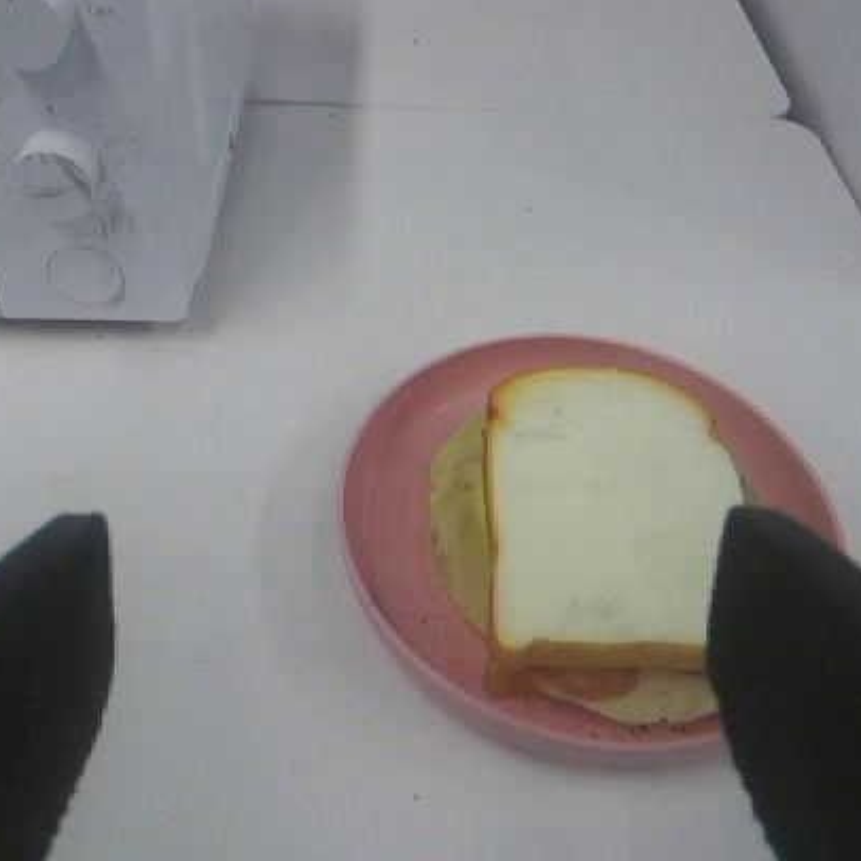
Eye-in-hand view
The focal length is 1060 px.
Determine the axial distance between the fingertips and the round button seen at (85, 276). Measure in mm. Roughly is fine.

392 mm

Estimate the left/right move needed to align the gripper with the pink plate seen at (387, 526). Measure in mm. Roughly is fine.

left: 5 mm

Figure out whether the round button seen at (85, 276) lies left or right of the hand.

left

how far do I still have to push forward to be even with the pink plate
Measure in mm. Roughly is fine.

300 mm

